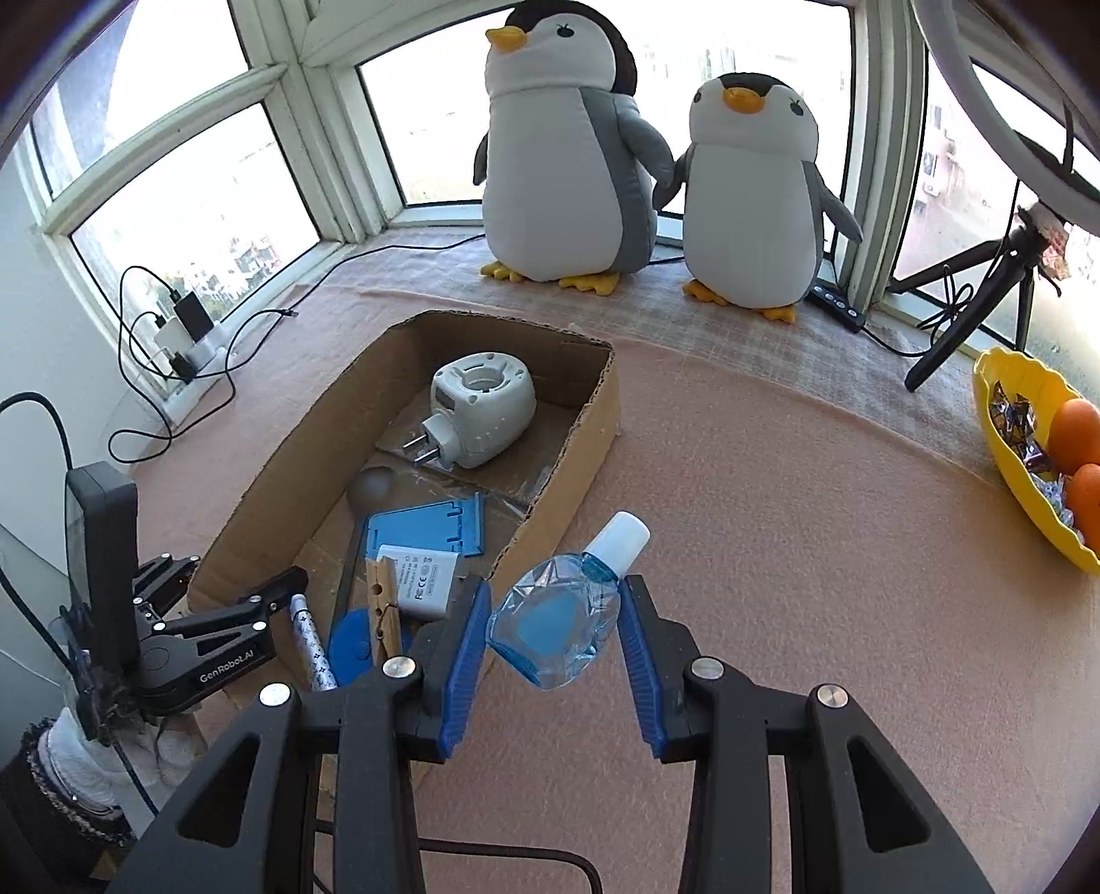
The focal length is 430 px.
The white charger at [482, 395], compared to the cardboard box at [292, 516], appears on the right side in the image.
The blue bottle, compared to the cardboard box at [292, 516], appears on the right side in the image.
toward the blue bottle, the camera-relative depth direction for the white charger: closer
toward the cardboard box at [292, 516], the camera-relative depth direction for the blue bottle: farther
Vertical direction in the photo, the blue bottle to the white charger: up.
